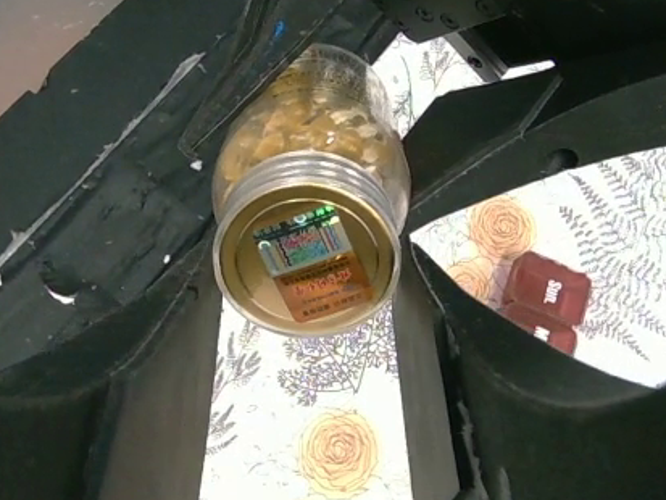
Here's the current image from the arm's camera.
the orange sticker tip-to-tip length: 18 mm
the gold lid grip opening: 38 mm
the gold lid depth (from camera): 130 mm
